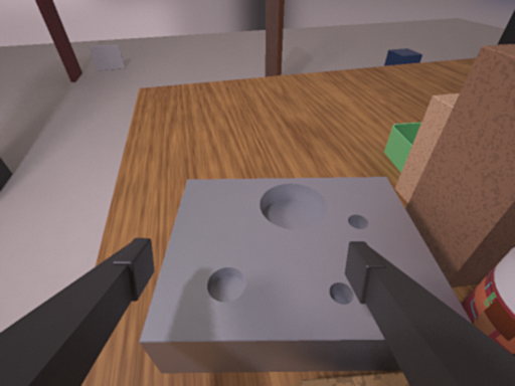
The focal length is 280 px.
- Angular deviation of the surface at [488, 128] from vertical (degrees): 0°
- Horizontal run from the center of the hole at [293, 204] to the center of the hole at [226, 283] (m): 0.09 m
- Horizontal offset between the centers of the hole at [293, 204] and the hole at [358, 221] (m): 0.05 m
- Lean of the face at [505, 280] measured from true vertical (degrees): 0°
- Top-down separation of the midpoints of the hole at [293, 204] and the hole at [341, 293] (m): 0.08 m
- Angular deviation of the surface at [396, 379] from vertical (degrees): 88°
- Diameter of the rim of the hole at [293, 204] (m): 0.05 m
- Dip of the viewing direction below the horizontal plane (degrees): 41°
